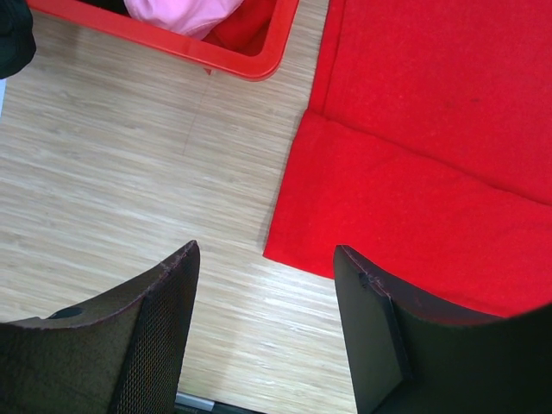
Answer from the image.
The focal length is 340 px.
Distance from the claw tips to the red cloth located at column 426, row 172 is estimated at 8.5 inches.
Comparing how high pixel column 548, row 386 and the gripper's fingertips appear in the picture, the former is lower.
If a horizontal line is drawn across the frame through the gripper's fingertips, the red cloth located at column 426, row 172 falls above it.
